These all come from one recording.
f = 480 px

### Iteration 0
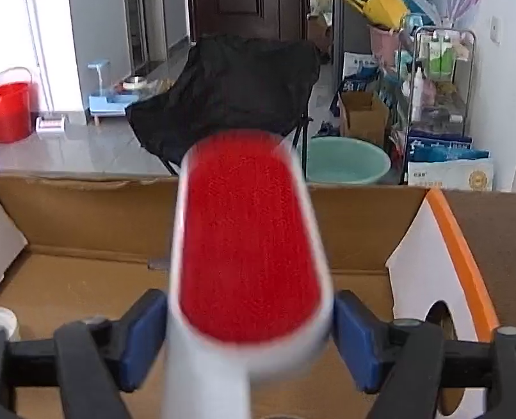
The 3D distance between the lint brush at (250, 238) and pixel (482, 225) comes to 0.3 m.
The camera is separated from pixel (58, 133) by 2.6 m.

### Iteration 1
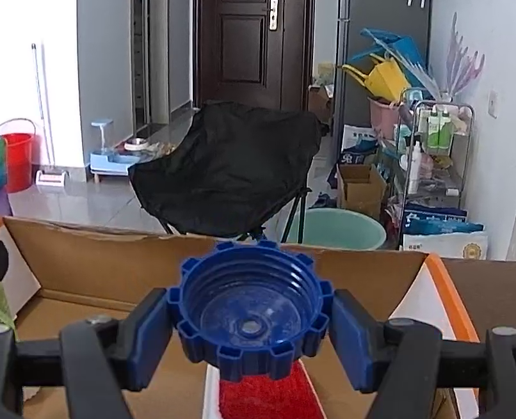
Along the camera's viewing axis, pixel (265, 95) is 4.6 m out.
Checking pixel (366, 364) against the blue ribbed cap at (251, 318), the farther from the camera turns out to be the blue ribbed cap at (251, 318).
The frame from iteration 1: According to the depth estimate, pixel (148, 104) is 3.7 m from the camera.
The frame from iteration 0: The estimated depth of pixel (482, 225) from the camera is 0.4 m.

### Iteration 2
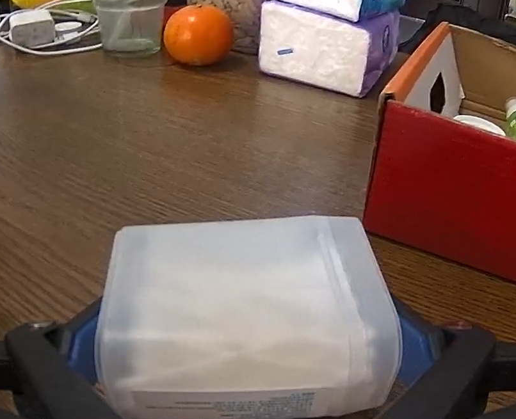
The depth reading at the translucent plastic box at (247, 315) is 0.1 m.
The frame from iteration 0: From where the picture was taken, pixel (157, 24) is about 3.7 m away.

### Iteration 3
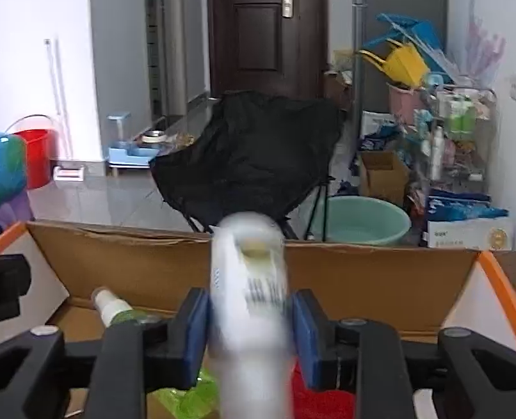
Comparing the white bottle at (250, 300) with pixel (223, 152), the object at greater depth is pixel (223, 152).
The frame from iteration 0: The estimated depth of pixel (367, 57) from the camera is 2.6 m.
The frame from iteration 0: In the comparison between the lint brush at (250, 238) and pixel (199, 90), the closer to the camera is the lint brush at (250, 238).
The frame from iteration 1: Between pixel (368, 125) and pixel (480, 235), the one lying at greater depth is pixel (368, 125).
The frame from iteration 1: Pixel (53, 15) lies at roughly 2.4 m from the camera.
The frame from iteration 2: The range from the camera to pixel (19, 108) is 0.3 m.
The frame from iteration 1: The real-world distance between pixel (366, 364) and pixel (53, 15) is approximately 2.8 m.
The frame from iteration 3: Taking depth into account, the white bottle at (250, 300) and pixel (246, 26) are 4.6 m apart.
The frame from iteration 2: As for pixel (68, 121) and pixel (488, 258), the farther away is pixel (68, 121).
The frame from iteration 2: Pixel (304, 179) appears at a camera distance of 0.3 m.
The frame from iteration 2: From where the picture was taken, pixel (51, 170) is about 0.3 m away.
